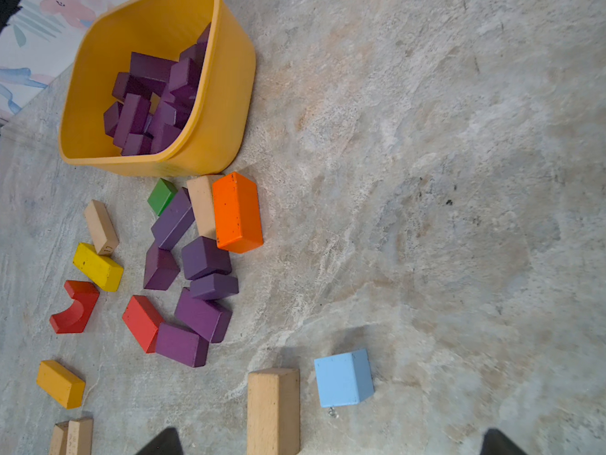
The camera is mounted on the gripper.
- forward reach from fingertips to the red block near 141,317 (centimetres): 23.0
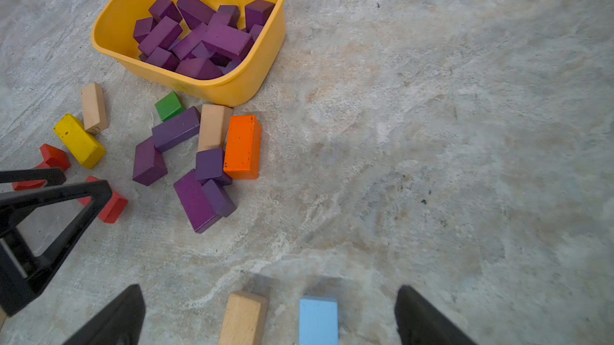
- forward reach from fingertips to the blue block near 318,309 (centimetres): 7.7
